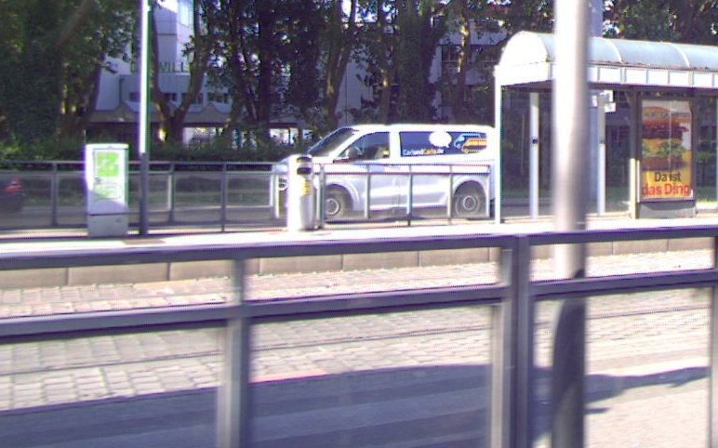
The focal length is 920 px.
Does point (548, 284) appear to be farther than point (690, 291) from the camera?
Yes

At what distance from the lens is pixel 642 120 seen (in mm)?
15958

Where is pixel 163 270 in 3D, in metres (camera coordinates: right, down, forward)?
(-2.11, 0.47, 10.91)

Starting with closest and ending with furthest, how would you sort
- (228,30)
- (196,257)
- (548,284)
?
1. (548,284)
2. (196,257)
3. (228,30)

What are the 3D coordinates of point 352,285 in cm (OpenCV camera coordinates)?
(-4, 62, 998)

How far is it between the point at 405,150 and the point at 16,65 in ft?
41.4

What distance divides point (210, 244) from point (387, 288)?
7.81 feet

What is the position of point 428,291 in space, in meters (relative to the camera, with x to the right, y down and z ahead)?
(0.73, 0.67, 9.52)

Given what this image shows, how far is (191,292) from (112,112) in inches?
2655

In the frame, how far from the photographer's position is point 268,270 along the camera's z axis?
1107 cm

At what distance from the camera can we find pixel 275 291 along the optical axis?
379 inches

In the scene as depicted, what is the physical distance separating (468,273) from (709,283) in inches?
108

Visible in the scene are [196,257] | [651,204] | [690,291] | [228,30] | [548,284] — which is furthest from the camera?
[228,30]

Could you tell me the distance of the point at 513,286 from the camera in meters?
9.92

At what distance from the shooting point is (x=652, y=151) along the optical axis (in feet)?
52.9

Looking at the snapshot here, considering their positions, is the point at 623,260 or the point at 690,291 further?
the point at 623,260

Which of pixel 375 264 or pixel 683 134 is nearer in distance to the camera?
pixel 375 264

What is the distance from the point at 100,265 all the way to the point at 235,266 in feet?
4.64

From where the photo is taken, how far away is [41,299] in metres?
9.19

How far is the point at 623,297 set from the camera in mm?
8703

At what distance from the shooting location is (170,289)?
975 centimetres

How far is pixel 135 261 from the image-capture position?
10.8 metres

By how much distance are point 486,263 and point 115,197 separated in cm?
500
